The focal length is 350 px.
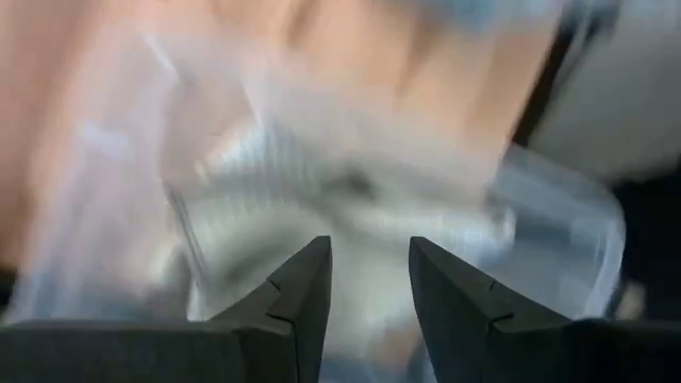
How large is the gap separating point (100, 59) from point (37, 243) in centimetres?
14.0

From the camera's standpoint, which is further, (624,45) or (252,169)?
(624,45)

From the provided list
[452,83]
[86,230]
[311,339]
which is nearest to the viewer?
[311,339]

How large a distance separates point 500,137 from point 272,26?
22.8 centimetres

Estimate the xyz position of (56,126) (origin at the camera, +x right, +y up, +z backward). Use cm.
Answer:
(-20.0, 4.8, -23.8)

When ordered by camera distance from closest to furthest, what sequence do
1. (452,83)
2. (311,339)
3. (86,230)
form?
(311,339) → (86,230) → (452,83)

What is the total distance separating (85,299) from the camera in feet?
0.850

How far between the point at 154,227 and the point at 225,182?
6.3 cm

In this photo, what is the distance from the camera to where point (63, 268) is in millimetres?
253

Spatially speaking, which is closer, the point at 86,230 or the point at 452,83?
the point at 86,230

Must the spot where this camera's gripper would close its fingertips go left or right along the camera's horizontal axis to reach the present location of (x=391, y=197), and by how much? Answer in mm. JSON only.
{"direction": "right", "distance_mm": 33}

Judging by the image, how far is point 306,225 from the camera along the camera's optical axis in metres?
0.294

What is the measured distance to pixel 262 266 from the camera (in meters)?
0.290

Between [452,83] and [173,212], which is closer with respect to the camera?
[173,212]

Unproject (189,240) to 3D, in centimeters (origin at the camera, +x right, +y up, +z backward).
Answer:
(-12.2, -3.7, -27.3)

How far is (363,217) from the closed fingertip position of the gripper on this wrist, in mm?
191

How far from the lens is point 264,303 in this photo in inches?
2.50

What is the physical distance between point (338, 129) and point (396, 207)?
8.5 centimetres

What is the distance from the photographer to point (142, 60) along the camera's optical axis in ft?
0.804

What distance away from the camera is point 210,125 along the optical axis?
0.264 meters

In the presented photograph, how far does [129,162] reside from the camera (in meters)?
0.254

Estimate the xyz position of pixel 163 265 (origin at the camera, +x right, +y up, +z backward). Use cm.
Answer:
(-14.2, -5.6, -27.2)

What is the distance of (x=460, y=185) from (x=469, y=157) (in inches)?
1.08

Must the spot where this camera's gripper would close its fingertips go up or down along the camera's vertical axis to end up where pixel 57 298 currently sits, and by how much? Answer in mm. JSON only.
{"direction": "down", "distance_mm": 58}

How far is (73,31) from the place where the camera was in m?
0.232

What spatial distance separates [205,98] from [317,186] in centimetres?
11.0

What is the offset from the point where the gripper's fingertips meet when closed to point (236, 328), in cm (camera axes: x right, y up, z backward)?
(-2.1, 0.5, 7.4)
